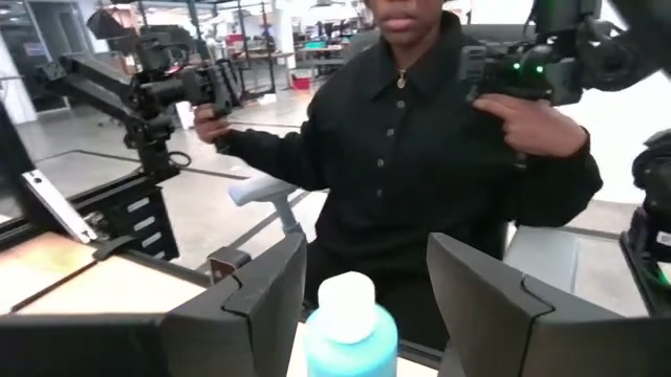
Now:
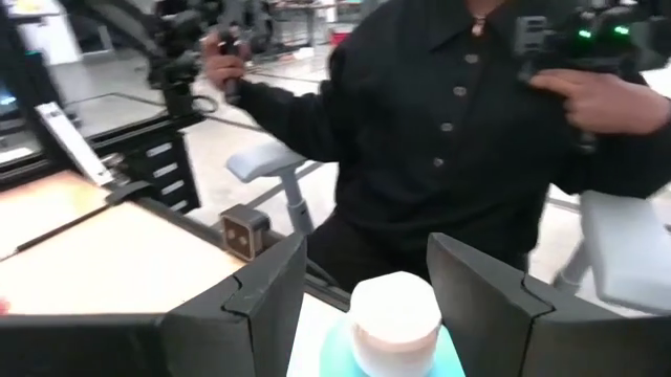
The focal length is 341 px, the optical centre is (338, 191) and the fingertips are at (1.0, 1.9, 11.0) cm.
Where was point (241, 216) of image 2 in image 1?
[226, 256]
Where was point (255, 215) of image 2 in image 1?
[238, 254]
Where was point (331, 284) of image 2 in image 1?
[311, 305]
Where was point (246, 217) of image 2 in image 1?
[231, 257]
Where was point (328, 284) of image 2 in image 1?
[308, 306]
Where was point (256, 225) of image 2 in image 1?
[240, 262]
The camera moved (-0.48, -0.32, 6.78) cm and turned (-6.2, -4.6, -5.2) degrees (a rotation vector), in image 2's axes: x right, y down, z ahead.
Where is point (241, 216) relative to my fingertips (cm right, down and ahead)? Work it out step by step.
Match in image 1: (226, 256)
Lens distortion: small
Corrected for the turn = (226, 256) rotated by (6.2, 4.6, 5.2) degrees = (253, 209)
Parallax in x = 253 - 241 = 12 px
Pixels from centre = 253 - 338 = -85 px
Depth = (focal length * move right - pixels from centre * move ahead) / parallax = (341 * (-0.48) - (-85) * 6.78) / 12 = (-163.68 - (-576.3)) / 12 = 412.62 / 12 = 34.4 cm
Right of the camera = (x - centre x) * depth / focal length = (241 - 338) * 34.4 / 341 = -9.8 cm
Down from the camera = (y - centre y) * depth / focal length = (216 - 191) * 34.4 / 341 = 2.5 cm
From the fingertips = (right, down, depth) - fingertips = (-9.8, 2.5, 34.4) - (1.0, 1.9, 11.0) = (-10.8, 0.6, 23.4) cm
Would the fingertips close on that exact spot? no
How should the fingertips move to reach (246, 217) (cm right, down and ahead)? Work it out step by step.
Match in image 1: (231, 257)
Lens distortion: small, but the parallax is too slight for a reliable depth
Depth by eye ~ 34.7 cm
Right of the camera = (x - centre x) * depth / focal length = (246 - 338) * 34.7 / 341 = -9.4 cm
Down from the camera = (y - centre y) * depth / focal length = (217 - 191) * 34.7 / 341 = 2.6 cm
From the fingertips = (right, down, depth) - fingertips = (-9.4, 2.6, 34.7) - (1.0, 1.9, 11.0) = (-10.4, 0.7, 23.7) cm
Would the fingertips close on that exact spot? no
